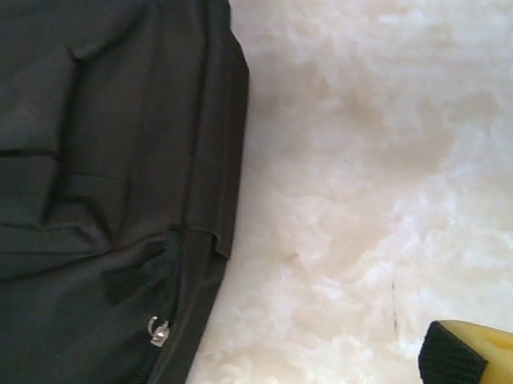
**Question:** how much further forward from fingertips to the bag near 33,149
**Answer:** Approximately 7.9 in.

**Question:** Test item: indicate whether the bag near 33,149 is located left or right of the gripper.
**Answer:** Left.

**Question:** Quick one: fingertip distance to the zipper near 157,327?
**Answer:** Approximately 6.3 in.

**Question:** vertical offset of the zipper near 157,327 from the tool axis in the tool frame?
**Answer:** 4.3 in down.

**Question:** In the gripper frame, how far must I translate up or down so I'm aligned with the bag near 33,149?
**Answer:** 1.6 in down.

